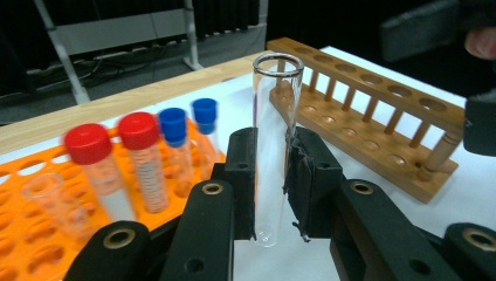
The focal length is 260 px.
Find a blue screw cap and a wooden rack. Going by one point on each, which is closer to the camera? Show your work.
Blue screw cap: at (204, 104), depth ≈ 15.9 cm
Wooden rack: at (415, 166), depth ≈ 26.2 cm
Comparison: 15.9 < 26.2
Closer to the camera: blue screw cap
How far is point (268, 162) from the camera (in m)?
0.081
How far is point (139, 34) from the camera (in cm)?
152.4
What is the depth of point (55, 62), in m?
1.755
